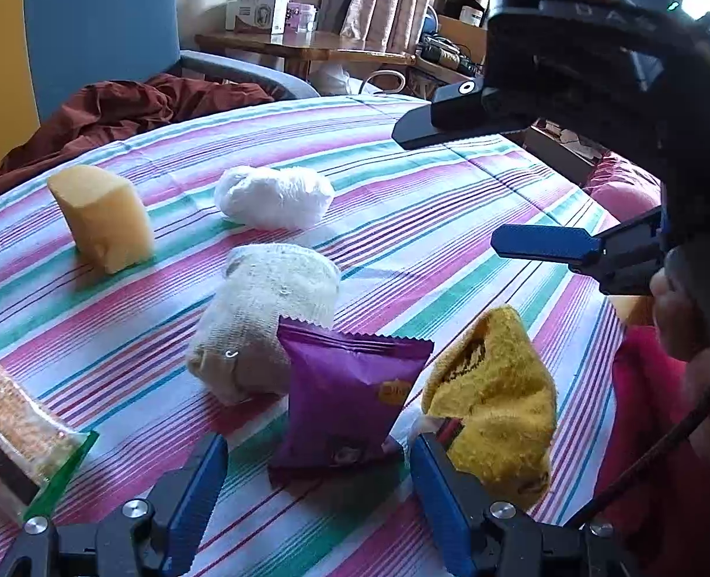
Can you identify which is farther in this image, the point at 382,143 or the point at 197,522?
the point at 382,143

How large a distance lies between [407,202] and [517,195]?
17.5 cm

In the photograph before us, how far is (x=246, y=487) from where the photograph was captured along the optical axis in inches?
4.77

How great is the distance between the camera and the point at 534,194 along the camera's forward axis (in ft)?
1.344

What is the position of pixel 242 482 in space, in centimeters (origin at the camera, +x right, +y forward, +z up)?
(-4.4, 12.3, -7.6)

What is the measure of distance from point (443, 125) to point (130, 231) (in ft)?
0.557

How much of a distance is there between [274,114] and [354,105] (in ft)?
0.454

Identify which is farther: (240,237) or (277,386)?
(240,237)

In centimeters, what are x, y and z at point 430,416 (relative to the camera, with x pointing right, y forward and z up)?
(3.0, 13.3, -5.0)

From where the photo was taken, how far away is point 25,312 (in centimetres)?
14.7

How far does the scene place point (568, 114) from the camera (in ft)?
0.271

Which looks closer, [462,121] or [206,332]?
[462,121]

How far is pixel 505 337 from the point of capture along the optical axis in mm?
124

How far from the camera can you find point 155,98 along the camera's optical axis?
457 mm

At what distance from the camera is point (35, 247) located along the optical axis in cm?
18.2

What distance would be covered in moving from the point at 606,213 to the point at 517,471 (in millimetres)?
568

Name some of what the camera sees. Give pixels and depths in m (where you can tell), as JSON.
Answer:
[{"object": "purple snack packet", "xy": [348, 399], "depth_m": 0.114}, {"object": "yellow sponge", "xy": [103, 218], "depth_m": 0.156}, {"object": "rolled cream sock", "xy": [263, 323], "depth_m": 0.131}, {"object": "clear cracker pack", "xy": [3, 437]}, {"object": "wooden side table", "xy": [298, 45]}, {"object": "yellow sock", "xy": [494, 402], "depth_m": 0.115}]

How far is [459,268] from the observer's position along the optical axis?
0.830 ft
